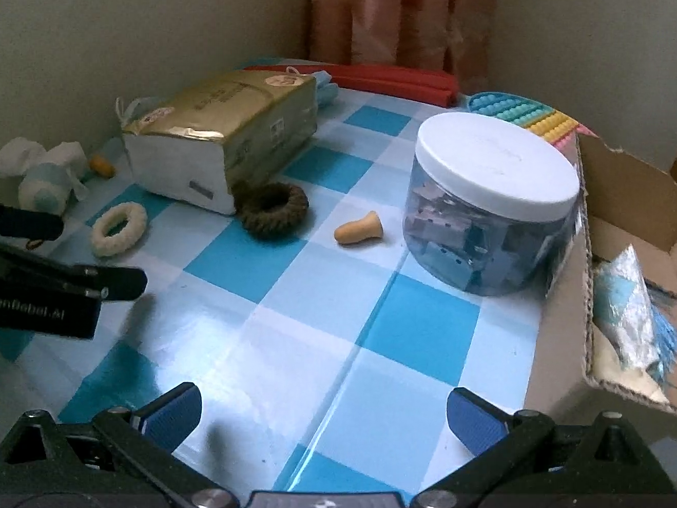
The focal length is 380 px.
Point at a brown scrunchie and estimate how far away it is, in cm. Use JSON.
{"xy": [271, 210], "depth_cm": 23.9}
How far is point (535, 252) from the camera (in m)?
0.182
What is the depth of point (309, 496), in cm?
6.2
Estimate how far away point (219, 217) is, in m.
0.241
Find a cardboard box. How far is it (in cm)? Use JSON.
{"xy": [636, 206], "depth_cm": 22.5}
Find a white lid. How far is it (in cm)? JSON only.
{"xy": [488, 162], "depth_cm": 17.2}
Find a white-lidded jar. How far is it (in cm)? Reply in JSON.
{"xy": [491, 196], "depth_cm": 15.9}
